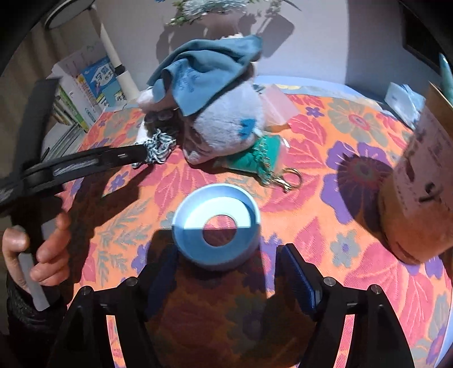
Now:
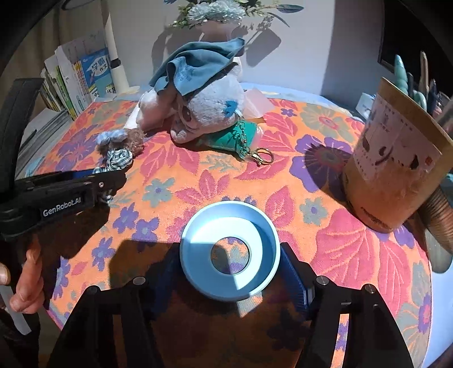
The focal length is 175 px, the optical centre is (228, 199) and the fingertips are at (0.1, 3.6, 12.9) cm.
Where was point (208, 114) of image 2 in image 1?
[221, 138]
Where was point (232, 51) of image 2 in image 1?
[246, 55]
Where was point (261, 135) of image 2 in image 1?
[286, 148]
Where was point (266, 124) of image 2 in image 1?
[291, 130]
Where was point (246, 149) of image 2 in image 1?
[270, 174]
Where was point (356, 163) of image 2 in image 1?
[397, 191]
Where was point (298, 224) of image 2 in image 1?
[326, 266]
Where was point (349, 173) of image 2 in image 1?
[387, 200]
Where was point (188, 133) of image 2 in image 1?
[201, 155]
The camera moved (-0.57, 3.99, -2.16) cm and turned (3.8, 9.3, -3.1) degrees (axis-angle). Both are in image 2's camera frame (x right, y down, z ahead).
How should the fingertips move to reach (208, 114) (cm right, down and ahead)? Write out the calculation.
Same point in image 1: (221, 138)
Lens distortion: too large to triangulate
Depth by eye ≈ 14.6 cm
Right of the camera ≈ -1.8 cm
Down from the camera ≈ -7.8 cm
Offset = (right, down, depth) − fingertips = (-1.8, -7.8, 14.6) − (0.1, 3.6, 12.9) = (-1.9, -11.4, 1.7) cm
Would the fingertips close on that exact spot? no
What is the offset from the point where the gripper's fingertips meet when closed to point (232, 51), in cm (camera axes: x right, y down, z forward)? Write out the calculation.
Same point in image 1: (246, 55)
Lens distortion: too large to triangulate
Depth by eye ≈ 13.3 cm
Right of the camera ≈ 0.4 cm
Down from the camera ≈ -15.4 cm
Offset = (right, down, depth) − fingertips = (0.4, -15.4, 13.3) − (0.1, 3.6, 12.9) = (0.3, -19.0, 0.4) cm
Would the fingertips close on that exact spot? no
